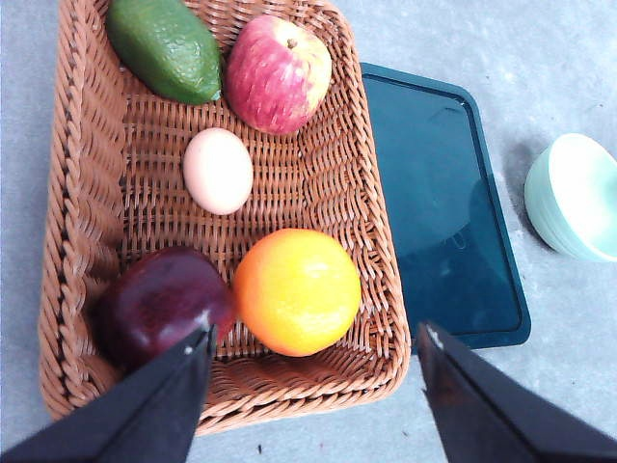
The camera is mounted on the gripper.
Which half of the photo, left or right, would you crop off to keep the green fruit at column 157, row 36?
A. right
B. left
A.

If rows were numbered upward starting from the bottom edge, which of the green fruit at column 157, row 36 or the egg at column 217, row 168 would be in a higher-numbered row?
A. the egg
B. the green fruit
B.

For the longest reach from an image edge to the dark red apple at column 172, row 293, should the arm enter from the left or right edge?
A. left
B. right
B.

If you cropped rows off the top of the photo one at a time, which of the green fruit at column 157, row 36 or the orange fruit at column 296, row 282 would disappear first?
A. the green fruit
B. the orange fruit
A.

